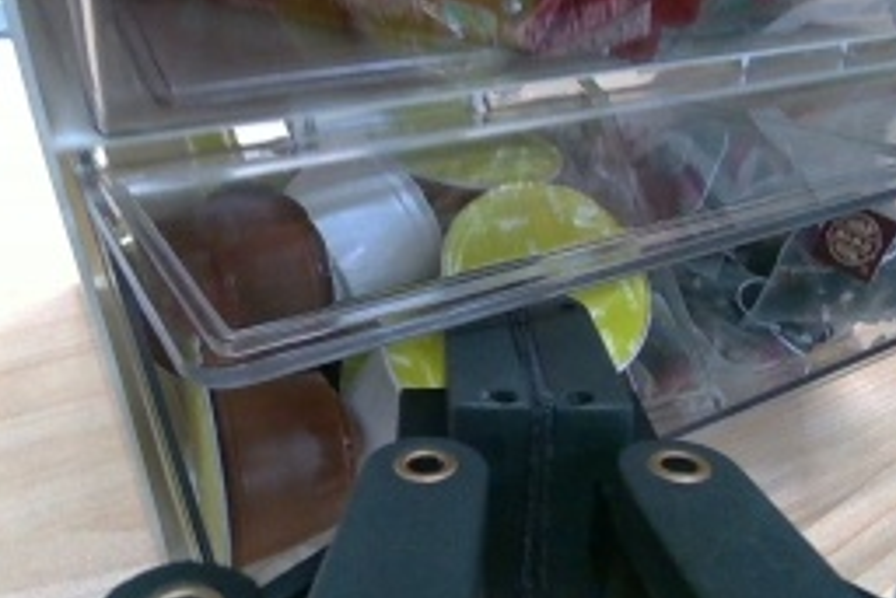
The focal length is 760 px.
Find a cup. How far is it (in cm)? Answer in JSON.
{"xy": [362, 197], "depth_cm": 19.3}
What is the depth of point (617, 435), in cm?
9.0
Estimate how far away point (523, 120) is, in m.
0.21
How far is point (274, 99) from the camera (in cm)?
15.1
